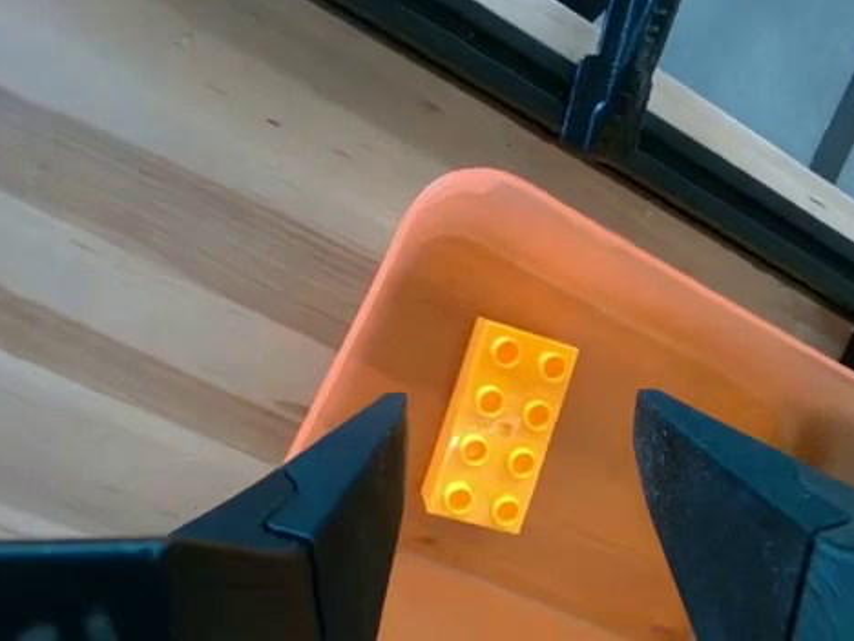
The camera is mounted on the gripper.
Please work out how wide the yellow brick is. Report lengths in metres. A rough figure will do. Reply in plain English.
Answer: Width-wise, the yellow brick comes in at 0.03 m.
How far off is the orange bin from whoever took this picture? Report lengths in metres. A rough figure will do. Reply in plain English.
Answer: The distance between the lens and the orange bin is 0.21 m.
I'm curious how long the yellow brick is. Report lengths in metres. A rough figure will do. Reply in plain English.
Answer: Physically, the yellow brick is about 0.06 m in length.
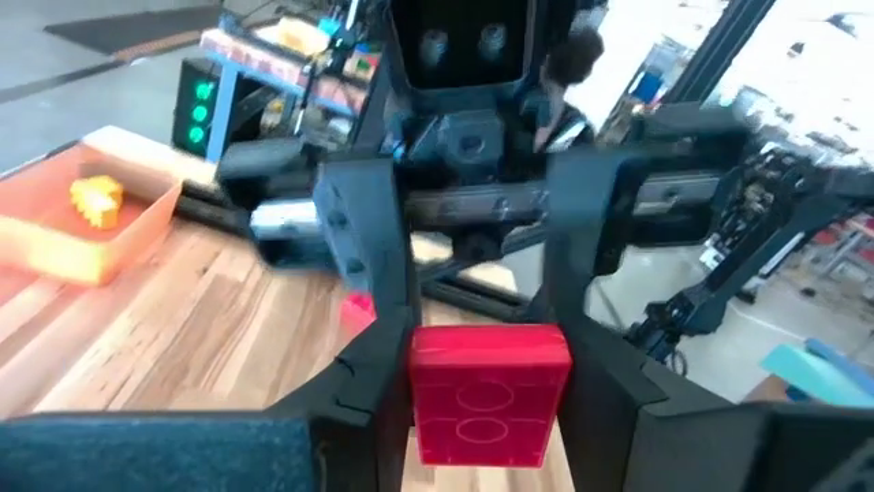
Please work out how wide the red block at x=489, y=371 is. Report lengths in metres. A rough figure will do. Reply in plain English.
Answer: Width-wise, the red block at x=489, y=371 comes in at 0.03 m.
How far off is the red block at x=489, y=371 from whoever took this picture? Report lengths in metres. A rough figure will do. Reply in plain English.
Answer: The distance between the lens and the red block at x=489, y=371 is 0.09 m.
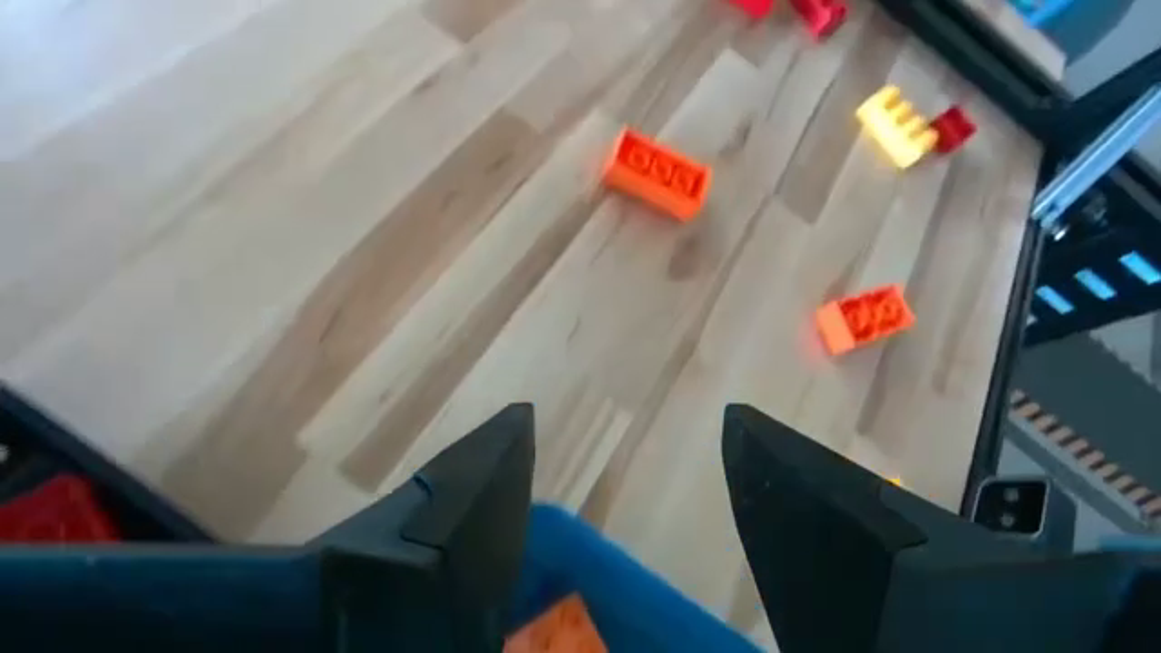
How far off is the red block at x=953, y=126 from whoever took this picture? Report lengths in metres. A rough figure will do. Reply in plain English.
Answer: The distance between the lens and the red block at x=953, y=126 is 0.50 m.
